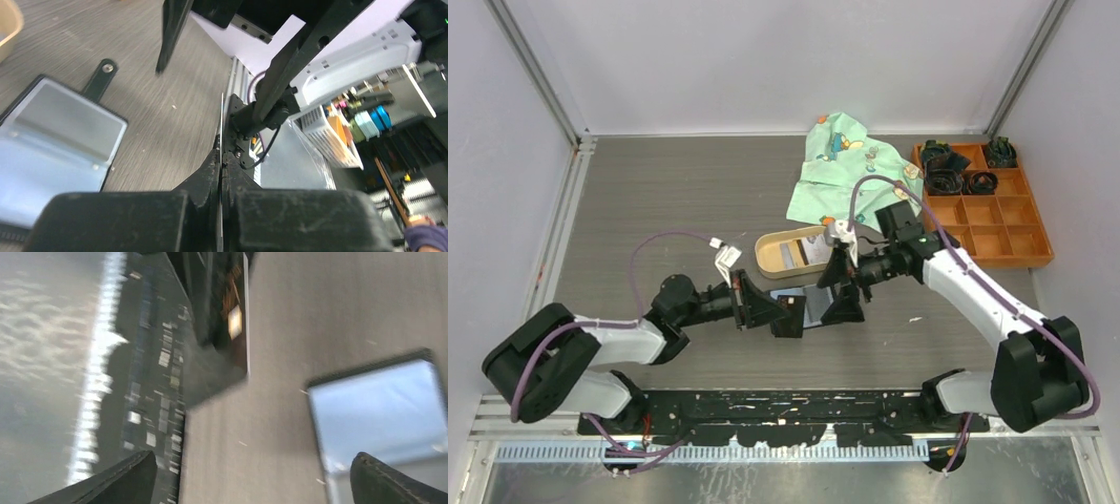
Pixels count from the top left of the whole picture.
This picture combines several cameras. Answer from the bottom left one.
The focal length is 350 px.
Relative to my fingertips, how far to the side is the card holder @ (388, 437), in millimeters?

right by 103mm

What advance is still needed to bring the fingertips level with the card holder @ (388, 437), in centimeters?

7.7cm

